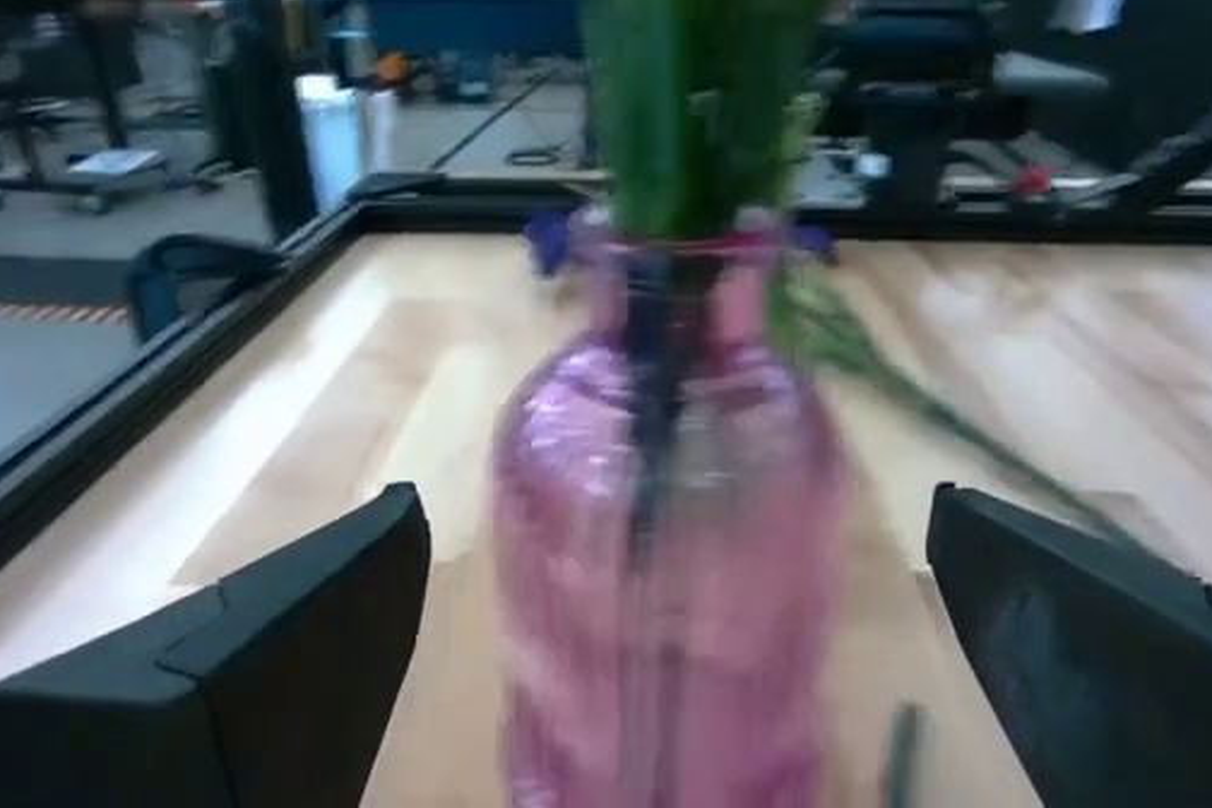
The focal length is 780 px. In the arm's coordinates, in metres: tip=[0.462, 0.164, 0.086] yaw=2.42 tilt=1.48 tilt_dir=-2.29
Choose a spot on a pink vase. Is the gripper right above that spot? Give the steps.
Pink vase: at (667, 542)
Where the gripper would land: (685, 569)
Offset right in the image ≈ -0.003 m
Offset up in the image ≈ 0.002 m
Image right, in the arm's axes = (cos(yaw), sin(yaw)) = (cos(2.42), sin(2.42)) = (-0.751, 0.661)
Image up, in the arm's axes = (-sin(yaw), cos(yaw)) = (-0.661, -0.751)
Move = offset right · image right + offset up · image up = -0.003 · (-0.751, 0.661) + 0.002 · (-0.661, -0.751) = (0.001, -0.003) m
New position = tip + move = (0.462, 0.164) + (0.001, -0.003) = (0.463, 0.161) m
Distance to move = √(0.001² + (-0.003)²) = 0.003 m
Lined up (within 0.02 m)? 0.003 < 0.02, so yes
